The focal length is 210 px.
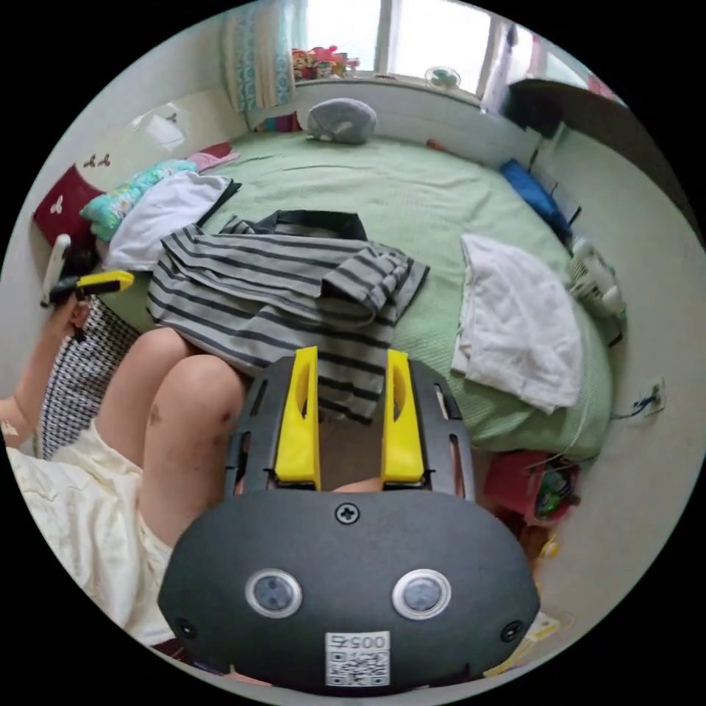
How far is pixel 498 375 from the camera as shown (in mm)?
273

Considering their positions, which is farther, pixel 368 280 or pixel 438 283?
pixel 438 283

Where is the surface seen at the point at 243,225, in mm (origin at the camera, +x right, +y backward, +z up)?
(-266, -384, 311)

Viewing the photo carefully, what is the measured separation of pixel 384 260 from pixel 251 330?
21.5cm

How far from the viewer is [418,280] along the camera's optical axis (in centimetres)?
33.7

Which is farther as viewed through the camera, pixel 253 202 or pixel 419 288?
pixel 253 202

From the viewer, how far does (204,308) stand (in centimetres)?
30.3

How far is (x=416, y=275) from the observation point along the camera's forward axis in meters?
0.339

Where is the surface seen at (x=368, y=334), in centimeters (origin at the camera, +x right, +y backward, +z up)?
(1.7, -27.8, 3.1)

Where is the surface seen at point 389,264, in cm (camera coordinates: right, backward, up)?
(4.6, -26.4, 12.8)

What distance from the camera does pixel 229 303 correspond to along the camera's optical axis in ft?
0.994

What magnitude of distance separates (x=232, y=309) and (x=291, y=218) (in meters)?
0.246

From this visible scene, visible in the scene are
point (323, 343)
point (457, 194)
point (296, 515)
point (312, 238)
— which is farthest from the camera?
point (457, 194)

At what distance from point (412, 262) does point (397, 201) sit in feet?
0.864

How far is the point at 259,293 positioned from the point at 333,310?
130 millimetres

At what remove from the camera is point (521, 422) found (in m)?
0.275

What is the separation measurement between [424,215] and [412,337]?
35.1 cm

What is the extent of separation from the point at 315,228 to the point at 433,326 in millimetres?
302

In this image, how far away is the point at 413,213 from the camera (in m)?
0.422

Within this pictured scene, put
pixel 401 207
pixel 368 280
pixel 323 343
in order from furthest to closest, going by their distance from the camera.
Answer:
pixel 401 207 → pixel 323 343 → pixel 368 280

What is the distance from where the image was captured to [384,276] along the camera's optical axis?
24.8cm

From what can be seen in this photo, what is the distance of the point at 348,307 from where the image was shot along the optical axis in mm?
273
